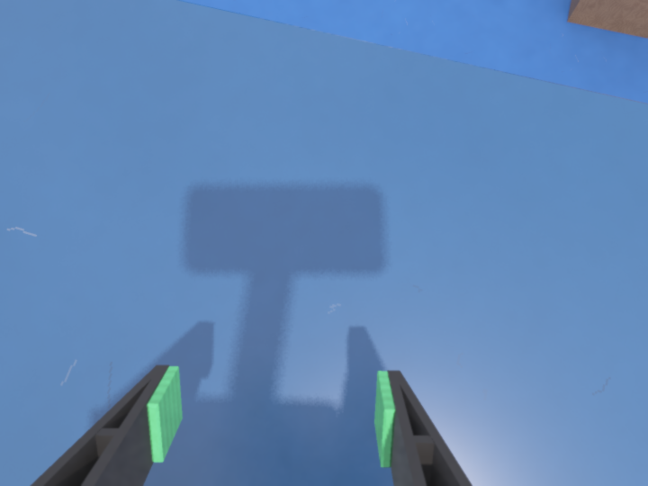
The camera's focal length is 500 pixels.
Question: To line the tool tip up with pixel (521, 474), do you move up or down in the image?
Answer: down

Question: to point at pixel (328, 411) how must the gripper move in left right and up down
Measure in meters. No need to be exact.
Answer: right: 0.01m, down: 0.03m

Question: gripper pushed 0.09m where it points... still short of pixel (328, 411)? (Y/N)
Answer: N

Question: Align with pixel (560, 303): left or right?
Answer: right

